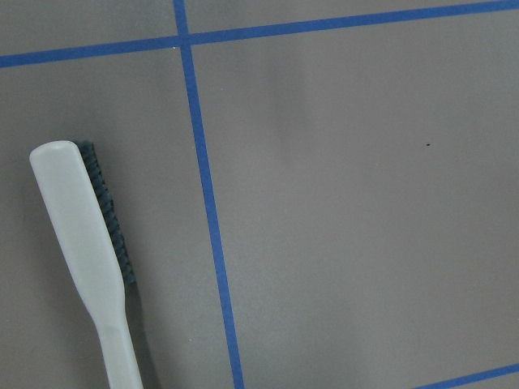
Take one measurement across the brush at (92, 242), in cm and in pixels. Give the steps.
Actual span ~ 20.4 cm
Edge pixels: (56, 141), (138, 369)
Span in pixels = sqrt((138 - 56)**2 + (369 - 141)**2) = 242 px
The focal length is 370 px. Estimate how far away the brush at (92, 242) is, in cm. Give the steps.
Distance = focal length * actual span / span in pixels = 370 * 20.4 / 242 = 31.2 cm
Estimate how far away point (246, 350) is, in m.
0.385
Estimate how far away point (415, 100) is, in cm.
38.1
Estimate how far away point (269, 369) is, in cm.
39.0
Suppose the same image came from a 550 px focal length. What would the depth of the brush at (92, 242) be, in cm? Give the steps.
Distance = focal length * actual span / span in pixels = 550 * 20.4 / 242 = 46.4 cm
